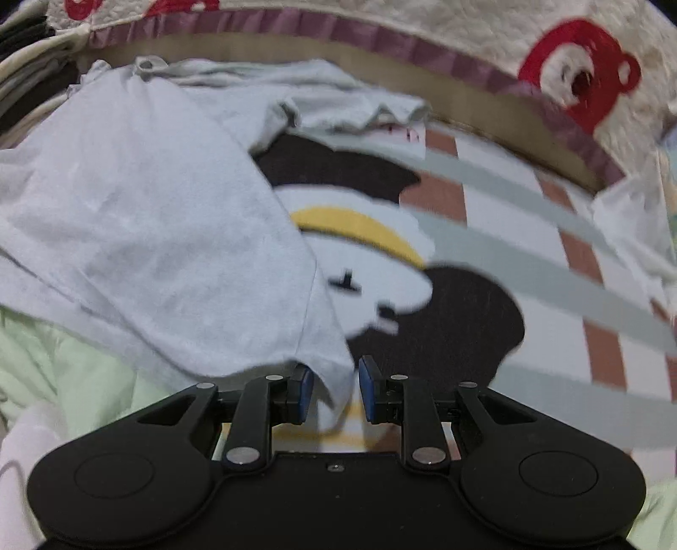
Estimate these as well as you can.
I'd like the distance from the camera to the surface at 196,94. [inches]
Maybe 13.2 inches.
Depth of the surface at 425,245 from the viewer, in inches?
Maybe 9.6 inches.
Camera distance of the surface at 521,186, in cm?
The surface at 521,186 sits about 33.8 centimetres away.
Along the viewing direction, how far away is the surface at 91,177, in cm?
Looks like 22.4 centimetres.
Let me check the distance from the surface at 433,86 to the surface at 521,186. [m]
That's roughly 0.194 metres.
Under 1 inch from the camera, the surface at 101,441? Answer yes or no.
no
